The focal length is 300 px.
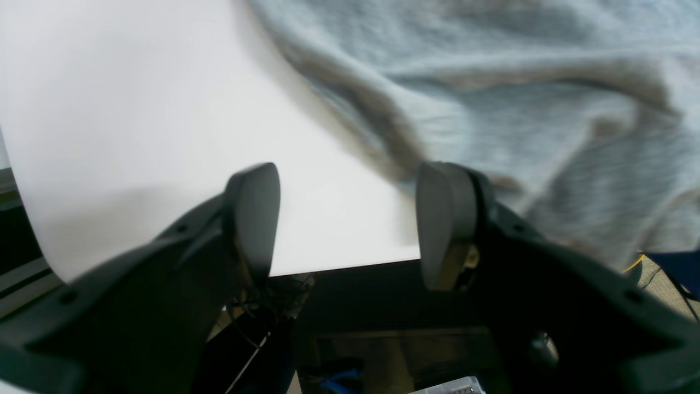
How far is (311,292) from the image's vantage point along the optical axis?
64.8cm

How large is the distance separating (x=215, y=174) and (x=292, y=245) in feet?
0.256

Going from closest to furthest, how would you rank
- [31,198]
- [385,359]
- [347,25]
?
[347,25], [31,198], [385,359]

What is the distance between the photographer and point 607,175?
17.5 cm

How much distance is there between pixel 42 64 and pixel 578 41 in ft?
1.210

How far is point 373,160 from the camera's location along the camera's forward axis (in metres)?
0.197

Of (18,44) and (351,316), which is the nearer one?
(18,44)

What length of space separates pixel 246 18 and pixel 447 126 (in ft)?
0.472

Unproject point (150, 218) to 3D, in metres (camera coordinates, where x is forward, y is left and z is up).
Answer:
(0.243, 0.169, -0.015)

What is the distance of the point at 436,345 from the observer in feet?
1.787

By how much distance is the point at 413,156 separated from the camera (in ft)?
0.627

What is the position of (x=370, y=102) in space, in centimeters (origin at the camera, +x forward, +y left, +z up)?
(18.8, -0.9, 6.2)

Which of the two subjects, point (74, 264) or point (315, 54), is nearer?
point (315, 54)

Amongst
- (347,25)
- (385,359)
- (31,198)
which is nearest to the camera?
(347,25)

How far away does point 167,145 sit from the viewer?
223mm

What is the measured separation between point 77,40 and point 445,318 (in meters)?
0.601

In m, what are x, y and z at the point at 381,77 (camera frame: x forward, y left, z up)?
(0.183, -0.016, 0.075)

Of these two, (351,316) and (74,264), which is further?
(351,316)

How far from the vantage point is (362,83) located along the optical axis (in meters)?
0.186

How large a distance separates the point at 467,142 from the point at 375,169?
60 mm

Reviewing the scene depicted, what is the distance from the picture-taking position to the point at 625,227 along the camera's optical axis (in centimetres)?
18.0

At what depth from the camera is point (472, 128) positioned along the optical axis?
182 millimetres
